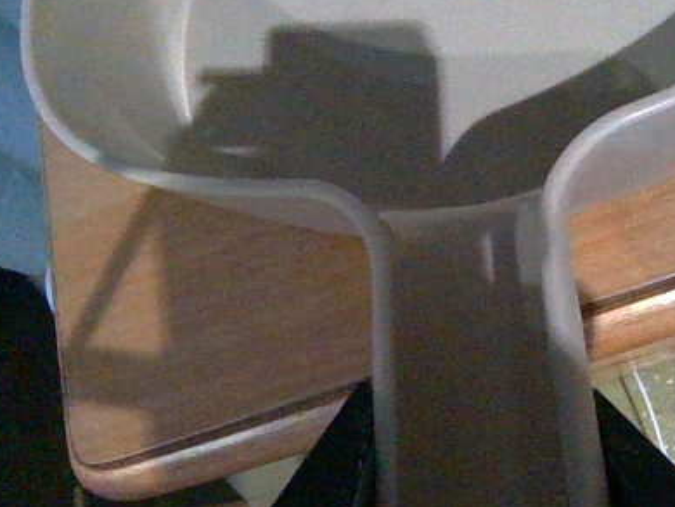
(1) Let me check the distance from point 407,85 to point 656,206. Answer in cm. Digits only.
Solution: 7
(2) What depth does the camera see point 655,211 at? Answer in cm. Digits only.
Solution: 16
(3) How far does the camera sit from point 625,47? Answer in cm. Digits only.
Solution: 16
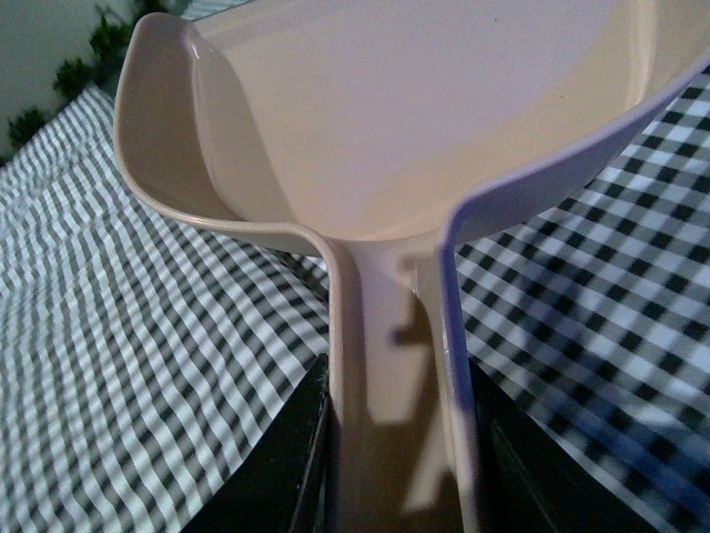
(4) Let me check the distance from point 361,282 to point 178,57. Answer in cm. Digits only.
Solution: 19
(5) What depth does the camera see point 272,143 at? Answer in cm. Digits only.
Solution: 21
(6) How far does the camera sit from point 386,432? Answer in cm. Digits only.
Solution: 9
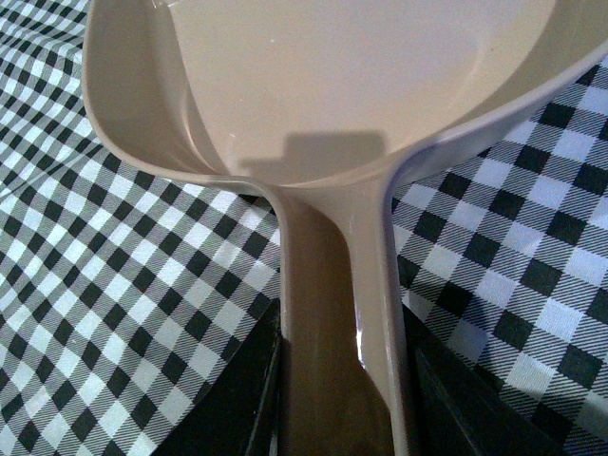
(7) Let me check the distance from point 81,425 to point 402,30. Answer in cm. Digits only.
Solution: 23
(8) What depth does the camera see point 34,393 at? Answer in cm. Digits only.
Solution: 18
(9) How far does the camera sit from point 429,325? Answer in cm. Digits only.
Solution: 14
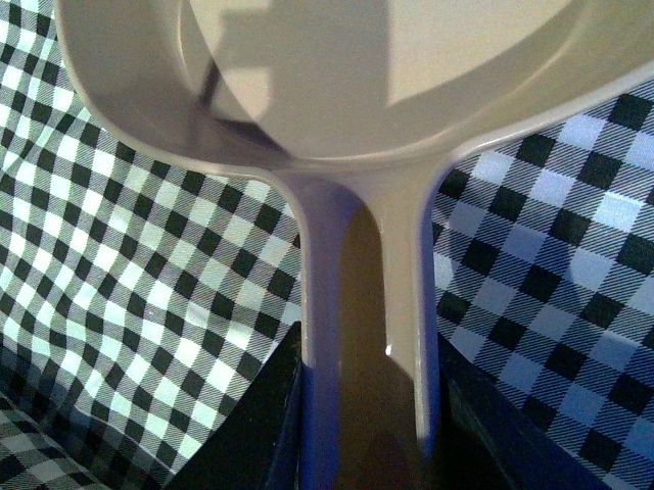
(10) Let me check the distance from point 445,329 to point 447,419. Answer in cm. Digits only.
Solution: 8
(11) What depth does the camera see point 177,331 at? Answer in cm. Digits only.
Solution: 20
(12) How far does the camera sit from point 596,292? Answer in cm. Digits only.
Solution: 14
